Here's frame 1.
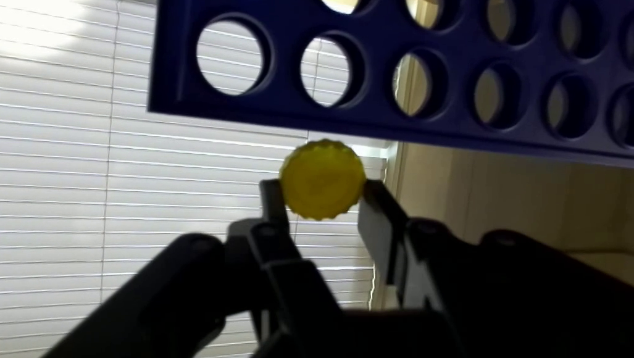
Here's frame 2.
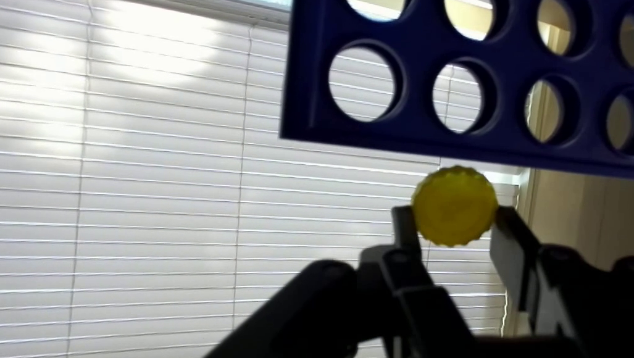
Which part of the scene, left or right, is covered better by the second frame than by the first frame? Left.
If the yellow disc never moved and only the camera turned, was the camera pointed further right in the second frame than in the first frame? No.
